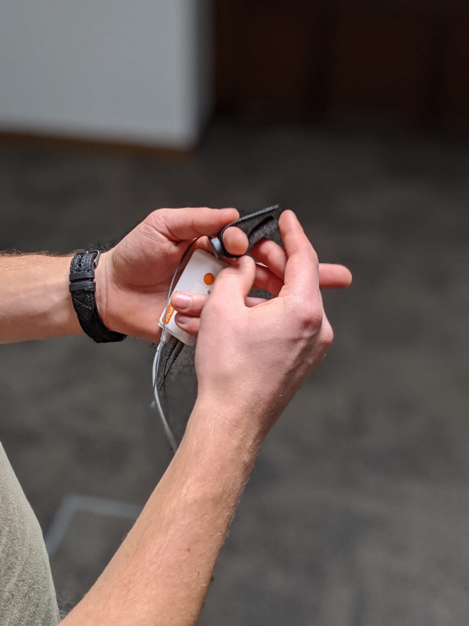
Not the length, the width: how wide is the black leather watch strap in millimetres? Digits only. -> 16
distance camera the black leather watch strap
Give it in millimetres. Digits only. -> 733
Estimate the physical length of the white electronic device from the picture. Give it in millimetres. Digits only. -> 61
